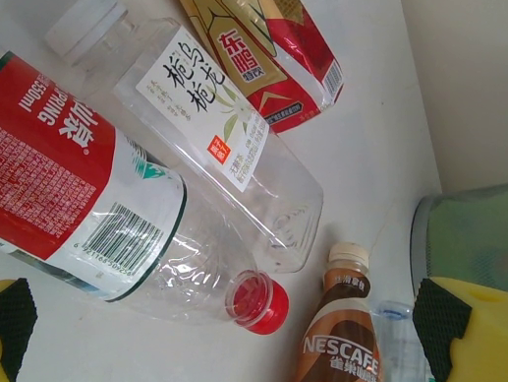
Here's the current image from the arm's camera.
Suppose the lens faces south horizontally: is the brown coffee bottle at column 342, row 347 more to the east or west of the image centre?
West
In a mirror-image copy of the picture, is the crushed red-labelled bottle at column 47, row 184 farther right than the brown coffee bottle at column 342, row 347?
Yes
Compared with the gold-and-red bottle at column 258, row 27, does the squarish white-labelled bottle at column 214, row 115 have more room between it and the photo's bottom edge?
No
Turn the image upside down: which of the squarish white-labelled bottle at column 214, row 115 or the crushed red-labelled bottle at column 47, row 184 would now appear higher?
The crushed red-labelled bottle
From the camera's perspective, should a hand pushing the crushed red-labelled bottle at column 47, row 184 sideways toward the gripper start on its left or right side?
Left
